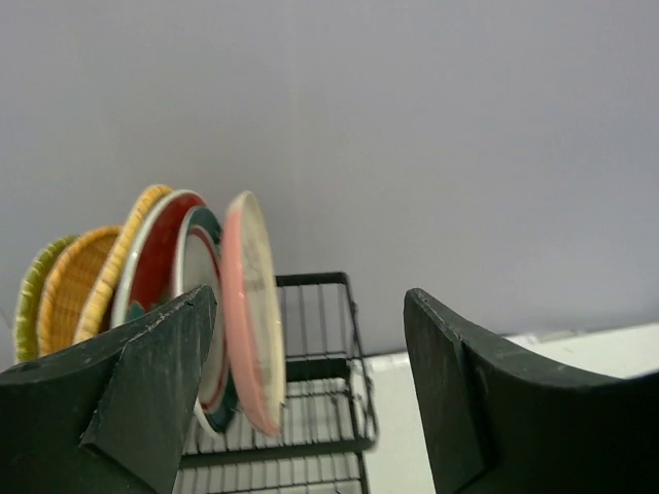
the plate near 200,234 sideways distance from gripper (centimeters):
left by 10.7
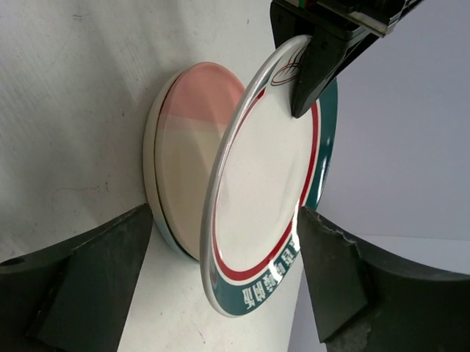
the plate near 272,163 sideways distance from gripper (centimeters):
right by 3.5
